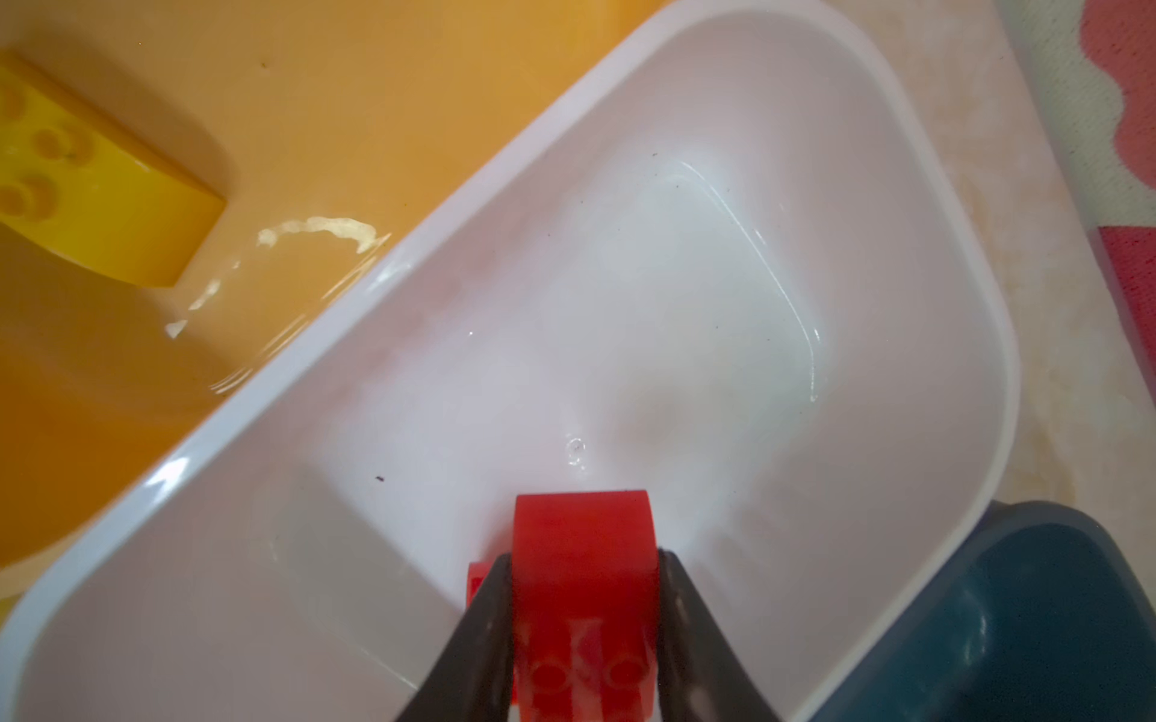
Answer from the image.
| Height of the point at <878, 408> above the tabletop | 3 centimeters |
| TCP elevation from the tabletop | 7 centimeters |
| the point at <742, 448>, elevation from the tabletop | 0 centimeters |
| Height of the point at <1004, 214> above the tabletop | 0 centimeters |
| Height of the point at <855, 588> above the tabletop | 5 centimeters |
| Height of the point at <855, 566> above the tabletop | 5 centimeters |
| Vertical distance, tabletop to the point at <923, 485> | 5 centimeters |
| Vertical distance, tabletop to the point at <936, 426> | 5 centimeters |
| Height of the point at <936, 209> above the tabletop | 6 centimeters |
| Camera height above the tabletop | 15 centimeters |
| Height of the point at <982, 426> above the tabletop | 6 centimeters |
